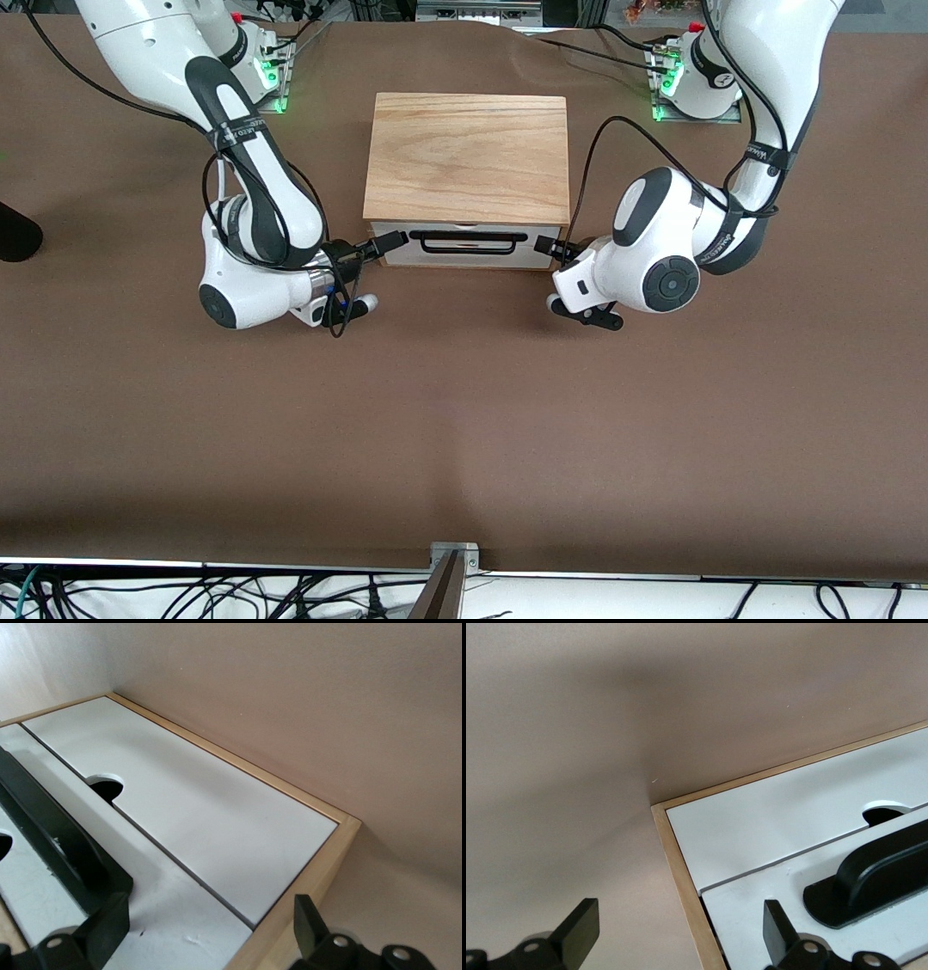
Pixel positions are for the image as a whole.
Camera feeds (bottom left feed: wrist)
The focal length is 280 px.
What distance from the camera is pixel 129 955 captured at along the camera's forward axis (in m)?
0.13

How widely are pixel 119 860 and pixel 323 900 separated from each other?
0.20 metres

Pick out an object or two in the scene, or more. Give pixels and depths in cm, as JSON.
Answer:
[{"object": "handle", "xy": [58, 840], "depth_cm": 15.0}, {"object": "white panel", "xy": [167, 927], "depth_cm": 14.1}]

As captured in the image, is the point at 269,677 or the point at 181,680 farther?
the point at 181,680

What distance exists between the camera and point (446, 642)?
0.397ft

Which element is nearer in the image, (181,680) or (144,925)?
(144,925)

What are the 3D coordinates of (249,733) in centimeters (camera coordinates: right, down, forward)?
(1.4, -5.3, 22.9)

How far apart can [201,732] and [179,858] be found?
14.4 centimetres

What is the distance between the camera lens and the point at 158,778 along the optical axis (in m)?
0.23

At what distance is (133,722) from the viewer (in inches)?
11.82

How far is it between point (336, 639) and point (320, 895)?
170 mm

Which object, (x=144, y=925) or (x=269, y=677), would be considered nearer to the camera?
(x=144, y=925)

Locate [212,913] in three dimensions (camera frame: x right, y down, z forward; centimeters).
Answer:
(-1.1, 6.1, 14.6)

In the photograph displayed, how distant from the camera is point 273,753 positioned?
0.728 feet

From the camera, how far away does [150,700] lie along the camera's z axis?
0.31m

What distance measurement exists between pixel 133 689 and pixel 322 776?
0.793ft

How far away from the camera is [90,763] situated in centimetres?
24.4

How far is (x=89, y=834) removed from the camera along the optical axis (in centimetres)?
18.5
